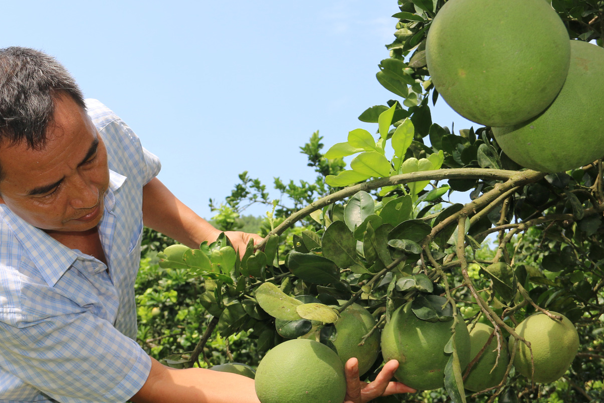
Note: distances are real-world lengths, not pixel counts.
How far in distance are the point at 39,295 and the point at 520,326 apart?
104 centimetres

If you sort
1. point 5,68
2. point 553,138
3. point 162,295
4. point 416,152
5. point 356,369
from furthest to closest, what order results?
point 162,295 > point 416,152 > point 5,68 > point 356,369 > point 553,138

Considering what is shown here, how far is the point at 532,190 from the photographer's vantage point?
76.9 inches

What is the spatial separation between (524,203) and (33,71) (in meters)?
1.31

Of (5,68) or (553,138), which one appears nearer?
(553,138)

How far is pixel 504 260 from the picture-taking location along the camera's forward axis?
5.11 ft

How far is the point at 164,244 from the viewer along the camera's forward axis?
694cm

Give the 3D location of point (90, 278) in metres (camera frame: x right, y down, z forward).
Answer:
(-0.55, 0.20, 1.83)

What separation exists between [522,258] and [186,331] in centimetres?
303

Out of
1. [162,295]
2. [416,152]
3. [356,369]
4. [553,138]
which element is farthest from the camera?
[162,295]

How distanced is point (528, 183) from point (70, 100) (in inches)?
38.2

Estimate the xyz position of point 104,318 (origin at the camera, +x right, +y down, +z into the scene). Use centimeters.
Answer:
(-50, 30, 179)

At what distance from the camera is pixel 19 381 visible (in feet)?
5.66

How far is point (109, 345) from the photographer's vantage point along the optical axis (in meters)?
1.57

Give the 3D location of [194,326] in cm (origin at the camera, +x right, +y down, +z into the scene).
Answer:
(-92, 106, 601)

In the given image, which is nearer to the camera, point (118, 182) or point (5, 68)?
point (5, 68)

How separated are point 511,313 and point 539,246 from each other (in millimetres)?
1027

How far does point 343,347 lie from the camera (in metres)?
1.22

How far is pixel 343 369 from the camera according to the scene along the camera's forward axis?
3.94 feet

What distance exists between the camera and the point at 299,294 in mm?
1355

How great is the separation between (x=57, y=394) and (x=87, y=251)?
0.42 m

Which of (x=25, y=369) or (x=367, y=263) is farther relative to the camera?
(x=25, y=369)

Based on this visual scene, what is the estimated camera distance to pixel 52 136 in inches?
56.9
